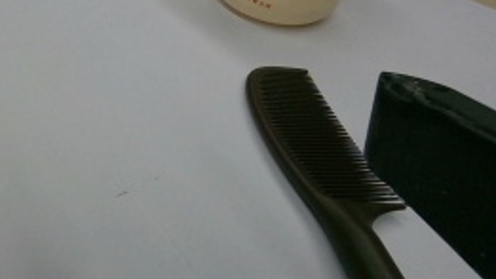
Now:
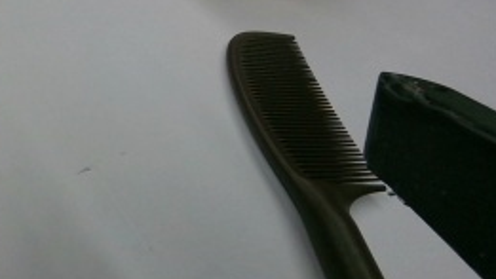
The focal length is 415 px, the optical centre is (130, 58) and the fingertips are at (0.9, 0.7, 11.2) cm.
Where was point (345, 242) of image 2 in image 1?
[369, 253]
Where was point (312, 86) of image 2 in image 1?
[328, 114]
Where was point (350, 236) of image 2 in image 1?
[374, 248]
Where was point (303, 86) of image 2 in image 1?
[319, 114]
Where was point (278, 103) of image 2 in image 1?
[297, 130]
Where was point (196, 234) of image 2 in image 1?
[229, 250]
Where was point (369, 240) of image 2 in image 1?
[392, 251]
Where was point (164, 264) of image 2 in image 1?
[201, 278]
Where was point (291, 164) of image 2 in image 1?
[314, 185]
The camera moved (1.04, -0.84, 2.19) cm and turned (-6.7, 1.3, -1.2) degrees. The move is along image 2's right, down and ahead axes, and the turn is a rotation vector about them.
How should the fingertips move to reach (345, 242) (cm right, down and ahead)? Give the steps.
Same point in image 1: (369, 253)
Lens distortion: small
Without the rotation = (369, 253) rotated by (6.7, -1.3, 1.2) degrees = (343, 199)
Parallax in y = 199 - 242 = -43 px
Pixels from centre = 199 - 58 = 141 px
Depth = (focal length * move down - pixels from centre * move ahead) / parallax = (415 * (-0.84) - 141 * 2.19) / (-43) = (-348.6 - 308.79) / (-43) = -657.39 / (-43) = 15.3 cm
Right of the camera = (x - centre x) * depth / focal length = (345 - 130) * 15.3 / 415 = 7.9 cm
Down from the camera = (y - centre y) * depth / focal length = (242 - 58) * 15.3 / 415 = 6.8 cm
From the fingertips = (right, down, depth) - fingertips = (7.9, 6.8, 15.3) - (0.9, 0.7, 11.2) = (7.0, 6.1, 4.1) cm
Would the fingertips close on that exact spot? no
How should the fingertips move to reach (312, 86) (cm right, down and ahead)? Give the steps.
Same point in image 1: (328, 114)
Lens distortion: small
Without the rotation = (328, 114) rotated by (6.7, -1.3, 1.2) degrees = (314, 69)
Parallax in y = 69 - 86 = -17 px
Pixels from centre = 69 - 58 = 11 px
Depth = (focal length * move down - pixels from centre * move ahead) / parallax = (415 * (-0.84) - 11 * 2.19) / (-17) = (-348.6 - 24.09) / (-17) = -372.69 / (-17) = 21.9 cm
Right of the camera = (x - centre x) * depth / focal length = (312 - 130) * 21.9 / 415 = 9.6 cm
Down from the camera = (y - centre y) * depth / focal length = (86 - 58) * 21.9 / 415 = 1.5 cm
From the fingertips = (right, down, depth) - fingertips = (9.6, 1.5, 21.9) - (0.9, 0.7, 11.2) = (8.7, 0.8, 10.7) cm
Would the fingertips close on that exact spot? no
